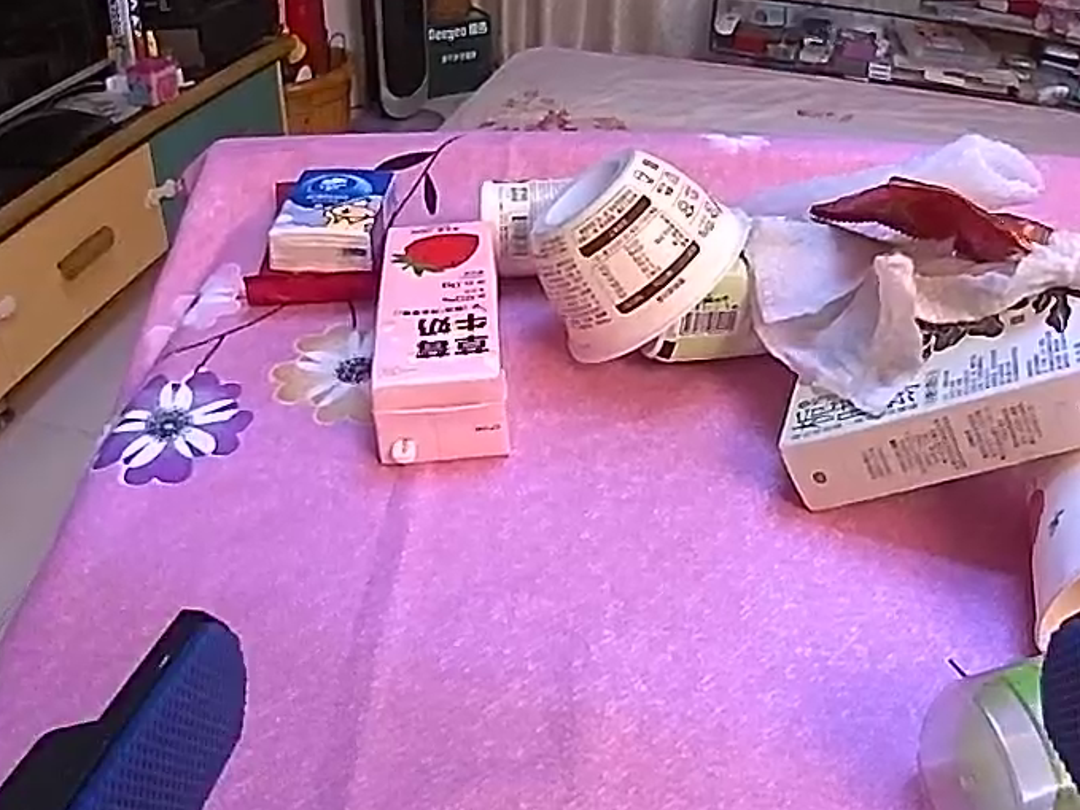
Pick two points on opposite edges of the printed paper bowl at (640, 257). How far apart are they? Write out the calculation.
Physical span ≈ 7.5 cm
Edge pixels: (556, 306), (705, 190)
Span in the image = √((705 - 556)² + (306 - 190)²) = 189 px
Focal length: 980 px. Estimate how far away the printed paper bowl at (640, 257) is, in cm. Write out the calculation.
Depth = focal length × physical span / span in the image = 980 × 7.5 / 189 = 38.9 cm
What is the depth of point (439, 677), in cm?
27.9
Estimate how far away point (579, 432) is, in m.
0.38
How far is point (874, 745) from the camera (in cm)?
26.2
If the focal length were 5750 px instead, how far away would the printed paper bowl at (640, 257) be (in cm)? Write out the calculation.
Depth = focal length × physical span / span in the image = 5750 × 7.5 / 189 = 228.2 cm
